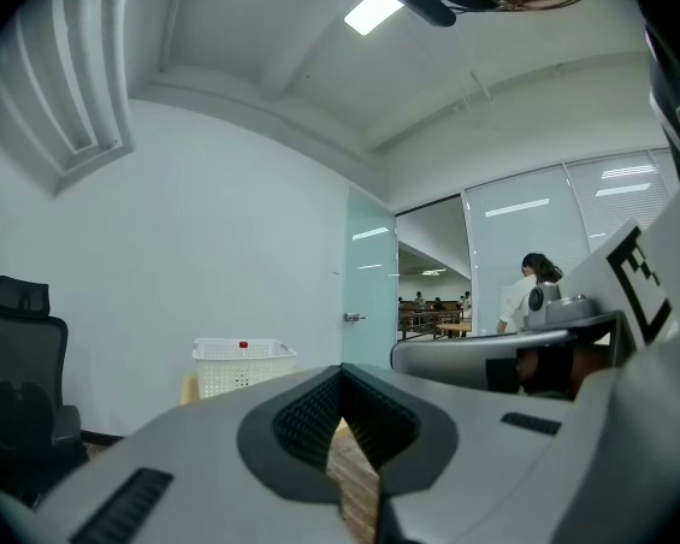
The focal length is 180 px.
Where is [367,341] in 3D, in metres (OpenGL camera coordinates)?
(0.299, -0.751, -1.877)

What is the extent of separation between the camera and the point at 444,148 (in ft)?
6.256

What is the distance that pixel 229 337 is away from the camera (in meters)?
1.084

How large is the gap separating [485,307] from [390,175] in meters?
2.222

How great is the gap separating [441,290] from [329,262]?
12.766ft

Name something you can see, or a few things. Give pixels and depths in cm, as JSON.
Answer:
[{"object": "white basket", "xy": [241, 365], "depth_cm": 49.8}]

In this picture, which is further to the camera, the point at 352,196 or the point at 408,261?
the point at 408,261

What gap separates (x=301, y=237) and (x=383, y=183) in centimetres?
183.7

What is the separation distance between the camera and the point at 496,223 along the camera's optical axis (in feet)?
4.798

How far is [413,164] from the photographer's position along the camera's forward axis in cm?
226.4

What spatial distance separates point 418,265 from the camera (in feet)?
14.479

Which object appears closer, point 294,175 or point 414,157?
point 294,175

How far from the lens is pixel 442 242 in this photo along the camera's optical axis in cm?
385.4

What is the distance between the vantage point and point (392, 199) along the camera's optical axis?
2475mm

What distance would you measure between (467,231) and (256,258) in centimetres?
204.2

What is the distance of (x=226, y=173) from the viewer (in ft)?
3.743

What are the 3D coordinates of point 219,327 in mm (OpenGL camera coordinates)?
(-802, -372, -1053)

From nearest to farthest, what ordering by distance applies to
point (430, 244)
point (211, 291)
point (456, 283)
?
point (211, 291)
point (430, 244)
point (456, 283)
